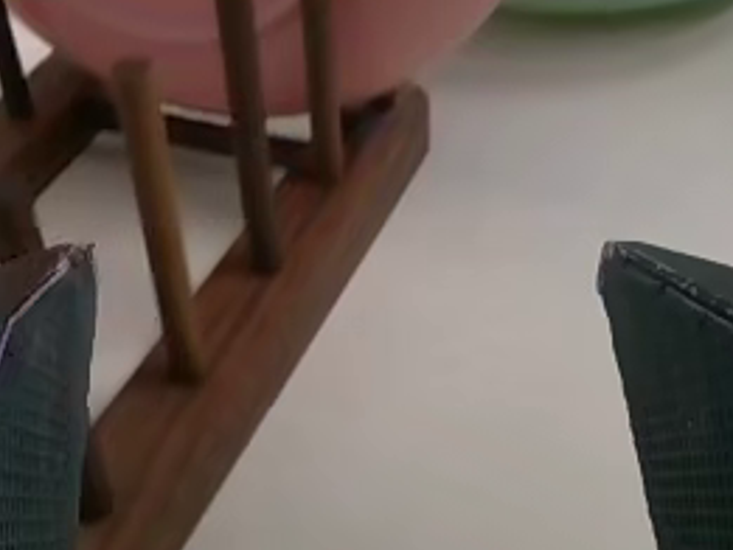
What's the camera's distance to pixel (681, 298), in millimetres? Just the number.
90
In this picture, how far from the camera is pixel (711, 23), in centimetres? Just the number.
36.8
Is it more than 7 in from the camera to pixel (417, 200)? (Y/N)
Y.
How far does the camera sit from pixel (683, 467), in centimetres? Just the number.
9.2
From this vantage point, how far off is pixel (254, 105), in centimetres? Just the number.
23.1
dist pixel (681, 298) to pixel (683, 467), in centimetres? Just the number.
1.4
